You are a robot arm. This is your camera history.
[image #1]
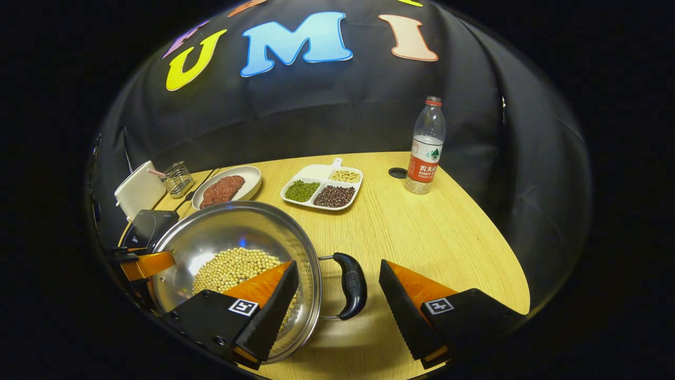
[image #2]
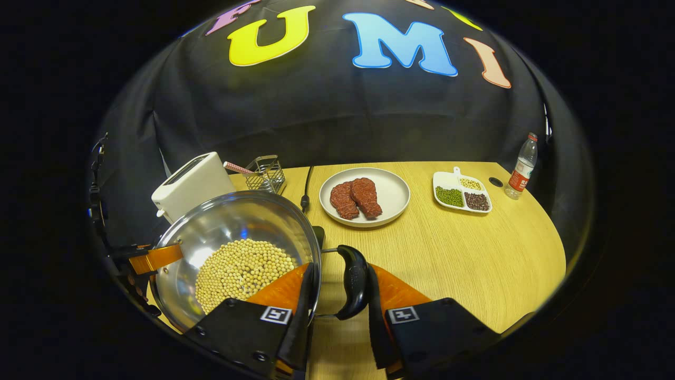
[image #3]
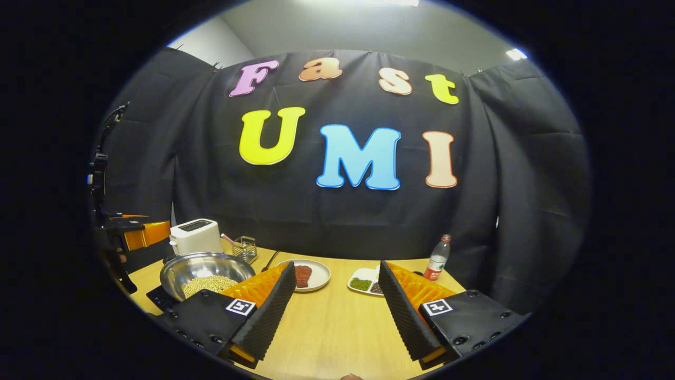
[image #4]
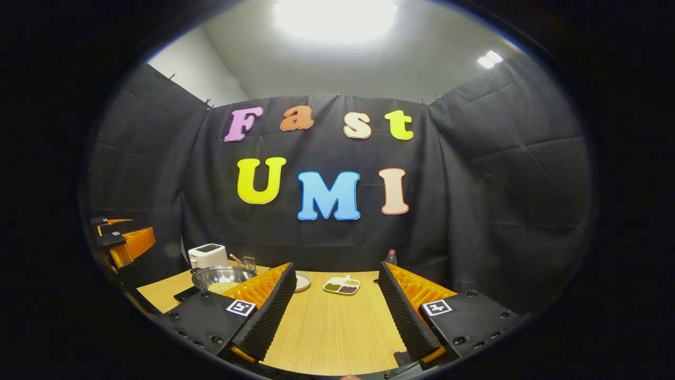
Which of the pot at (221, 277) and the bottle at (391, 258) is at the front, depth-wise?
pot

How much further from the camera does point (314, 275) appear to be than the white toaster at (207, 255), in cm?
28.3

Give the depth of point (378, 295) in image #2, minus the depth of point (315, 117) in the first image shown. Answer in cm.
-38.9

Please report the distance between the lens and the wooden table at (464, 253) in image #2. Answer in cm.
23.0

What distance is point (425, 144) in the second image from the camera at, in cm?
49.6

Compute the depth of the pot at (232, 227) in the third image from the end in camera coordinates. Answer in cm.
22.9

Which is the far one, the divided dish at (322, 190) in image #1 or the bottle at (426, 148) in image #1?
divided dish

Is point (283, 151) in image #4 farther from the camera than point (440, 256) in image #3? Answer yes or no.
yes

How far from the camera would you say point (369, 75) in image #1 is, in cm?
39.1

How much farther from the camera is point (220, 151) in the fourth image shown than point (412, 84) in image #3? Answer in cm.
26.9

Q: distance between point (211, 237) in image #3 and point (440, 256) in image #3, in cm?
82.2

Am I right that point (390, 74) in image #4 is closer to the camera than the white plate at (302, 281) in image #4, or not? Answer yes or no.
no

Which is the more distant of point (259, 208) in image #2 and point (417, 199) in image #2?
point (417, 199) in image #2

